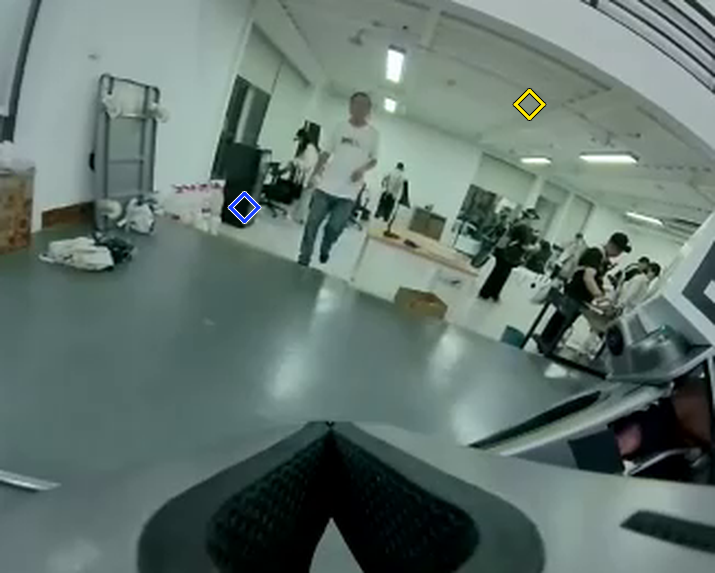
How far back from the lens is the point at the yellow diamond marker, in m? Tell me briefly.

About 3.90m.

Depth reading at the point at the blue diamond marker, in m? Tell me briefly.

That's 3.99m.

